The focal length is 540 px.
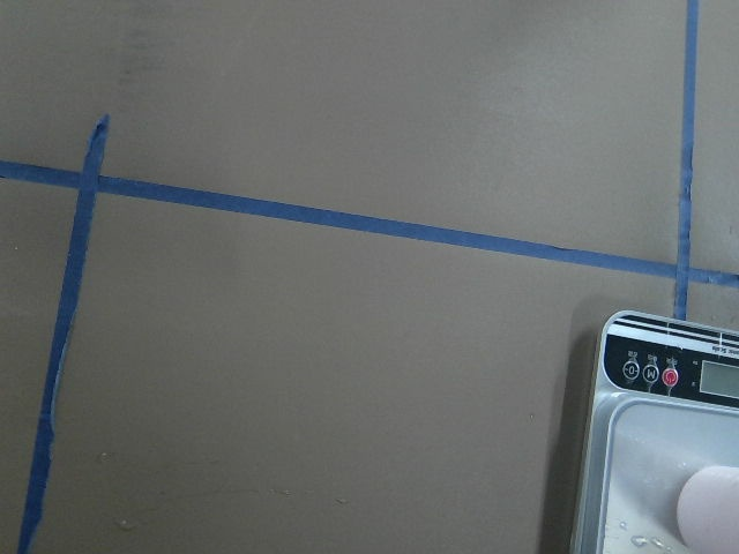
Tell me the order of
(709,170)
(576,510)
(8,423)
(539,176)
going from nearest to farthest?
(8,423)
(576,510)
(539,176)
(709,170)

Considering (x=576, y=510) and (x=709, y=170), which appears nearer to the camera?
(x=576, y=510)

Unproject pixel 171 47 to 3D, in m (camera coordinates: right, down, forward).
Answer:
(-0.123, -0.144, 0.331)

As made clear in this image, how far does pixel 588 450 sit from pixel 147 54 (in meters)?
0.370

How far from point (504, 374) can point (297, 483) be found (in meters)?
0.149

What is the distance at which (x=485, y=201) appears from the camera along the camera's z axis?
14.26 inches

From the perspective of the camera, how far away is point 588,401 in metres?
0.353

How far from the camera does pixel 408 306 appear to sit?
1.136ft

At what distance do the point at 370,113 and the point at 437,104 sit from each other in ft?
0.154

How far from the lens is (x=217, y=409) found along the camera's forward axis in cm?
32.0

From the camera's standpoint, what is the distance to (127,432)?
0.309 metres

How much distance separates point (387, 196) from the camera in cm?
35.0

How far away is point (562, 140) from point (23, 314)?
1.180 feet

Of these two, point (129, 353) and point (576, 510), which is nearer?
point (129, 353)

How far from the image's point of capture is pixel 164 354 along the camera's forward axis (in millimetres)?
316

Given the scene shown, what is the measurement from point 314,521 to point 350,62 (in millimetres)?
290

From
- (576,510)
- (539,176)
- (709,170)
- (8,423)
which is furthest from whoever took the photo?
(709,170)

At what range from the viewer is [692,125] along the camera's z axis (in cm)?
39.8

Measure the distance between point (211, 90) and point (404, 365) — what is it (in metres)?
0.210

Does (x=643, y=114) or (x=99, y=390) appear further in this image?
(x=643, y=114)

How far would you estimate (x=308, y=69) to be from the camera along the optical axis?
1.137 ft

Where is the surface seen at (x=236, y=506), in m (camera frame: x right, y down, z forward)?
(-0.079, 0.133, 0.317)

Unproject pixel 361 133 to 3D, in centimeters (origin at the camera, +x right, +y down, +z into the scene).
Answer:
(-0.5, -9.6, 35.0)
